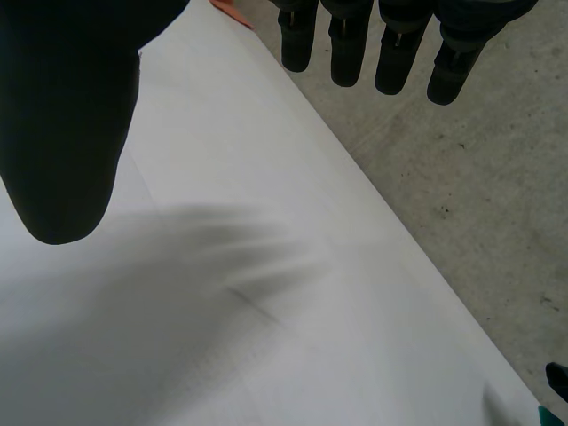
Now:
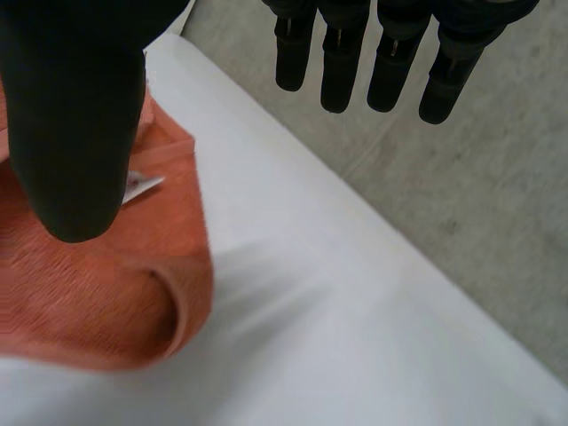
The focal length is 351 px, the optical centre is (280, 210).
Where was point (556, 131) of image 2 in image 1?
[561, 132]
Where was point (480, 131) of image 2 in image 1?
[488, 123]
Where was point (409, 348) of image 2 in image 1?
[377, 286]
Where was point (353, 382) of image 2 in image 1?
[317, 281]
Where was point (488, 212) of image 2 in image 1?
[481, 202]
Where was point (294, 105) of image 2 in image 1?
[315, 74]
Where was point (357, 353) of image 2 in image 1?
[326, 265]
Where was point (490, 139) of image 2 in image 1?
[496, 132]
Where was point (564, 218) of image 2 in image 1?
[552, 218]
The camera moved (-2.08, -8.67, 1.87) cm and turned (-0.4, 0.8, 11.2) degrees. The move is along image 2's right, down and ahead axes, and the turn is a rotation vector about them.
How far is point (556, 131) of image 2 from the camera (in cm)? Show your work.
Same point in image 1: (561, 132)
Lens distortion: small
Corrected for the turn = (561, 132) rotated by (0.4, -0.8, -11.2) degrees = (533, 78)
Parallax in y = 78 - 131 = -53 px
Pixels from centre = 78 - 210 = -132 px
Depth = (focal length · move down - pixels from centre · move ahead) / parallax = (351 · (-8.67) - (-132) · 1.87) / (-53) = (-3043.17 - (-246.84)) / (-53) = -2796.33 / (-53) = 52.8 cm
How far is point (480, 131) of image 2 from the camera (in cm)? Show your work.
Same point in image 1: (488, 123)
Lens distortion: small
Corrected for the turn = (488, 123) rotated by (0.4, -0.8, -11.2) degrees = (461, 83)
Parallax in y = 83 - 131 = -48 px
Pixels from centre = 83 - 210 = -127 px
Depth = (focal length · move down - pixels from centre · move ahead) / parallax = (351 · (-8.67) - (-127) · 1.87) / (-48) = (-3043.17 - (-237.49)) / (-48) = -2805.68 / (-48) = 58.5 cm
